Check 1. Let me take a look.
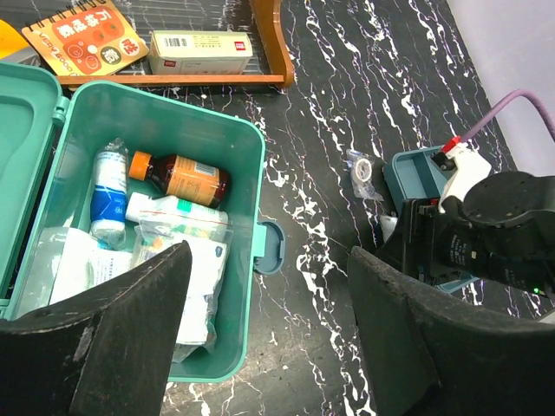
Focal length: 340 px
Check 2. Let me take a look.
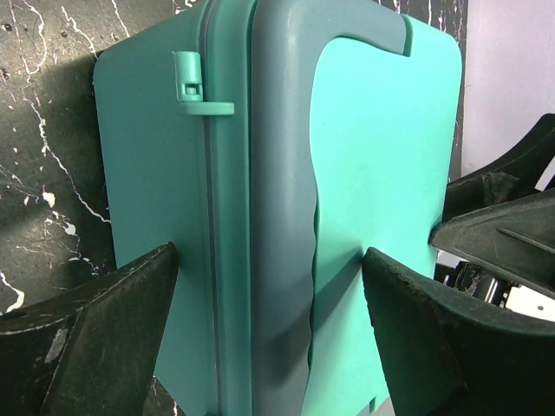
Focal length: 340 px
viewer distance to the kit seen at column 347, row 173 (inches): 5
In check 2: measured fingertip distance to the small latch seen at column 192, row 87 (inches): 3
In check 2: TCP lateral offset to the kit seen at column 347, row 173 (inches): 1 to the right
